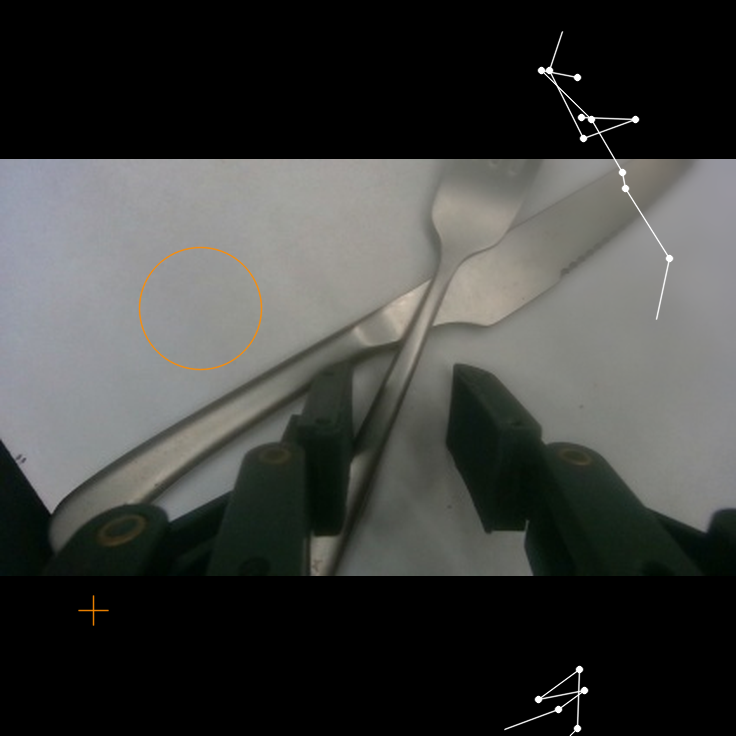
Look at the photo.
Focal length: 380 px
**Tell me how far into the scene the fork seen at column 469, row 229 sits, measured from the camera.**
10.5 centimetres

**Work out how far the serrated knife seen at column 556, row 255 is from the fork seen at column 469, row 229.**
2.6 centimetres

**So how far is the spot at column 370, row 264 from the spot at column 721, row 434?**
11.3 centimetres

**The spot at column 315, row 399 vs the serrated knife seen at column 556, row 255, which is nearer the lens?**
the spot at column 315, row 399

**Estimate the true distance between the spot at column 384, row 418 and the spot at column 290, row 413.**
2.8 centimetres

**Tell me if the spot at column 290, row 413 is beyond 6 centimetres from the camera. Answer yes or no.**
yes

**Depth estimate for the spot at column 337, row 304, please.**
11.2 centimetres

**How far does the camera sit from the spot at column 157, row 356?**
11.3 centimetres

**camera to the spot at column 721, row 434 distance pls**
10.8 centimetres

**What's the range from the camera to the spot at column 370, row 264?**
11.2 centimetres

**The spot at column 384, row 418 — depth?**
10.5 centimetres

